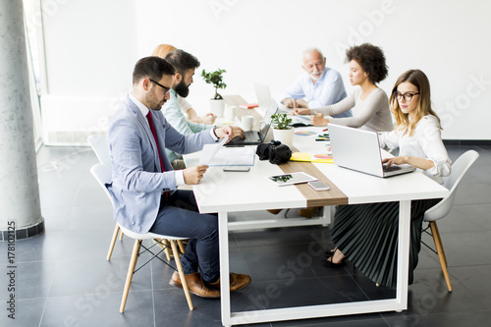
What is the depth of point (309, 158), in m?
3.442
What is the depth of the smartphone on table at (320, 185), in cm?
290.7
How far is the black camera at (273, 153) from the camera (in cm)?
335.7
